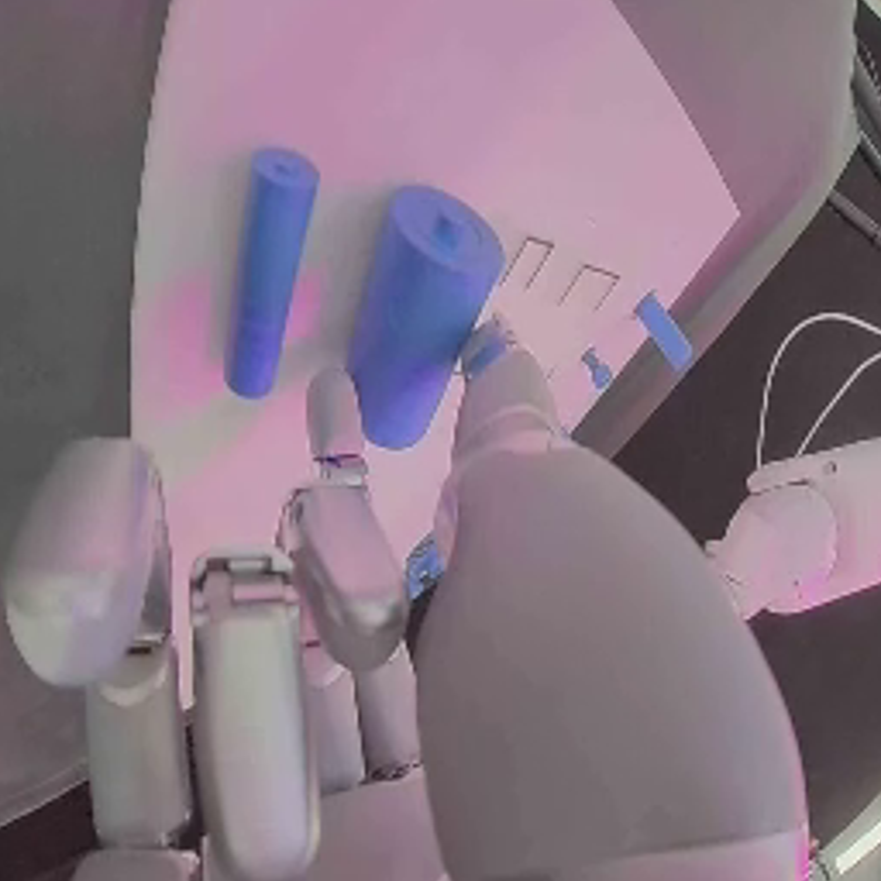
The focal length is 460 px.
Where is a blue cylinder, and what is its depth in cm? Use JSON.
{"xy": [283, 184], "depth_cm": 7.7}
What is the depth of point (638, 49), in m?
0.114
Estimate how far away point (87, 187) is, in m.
0.064
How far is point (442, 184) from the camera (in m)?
0.117
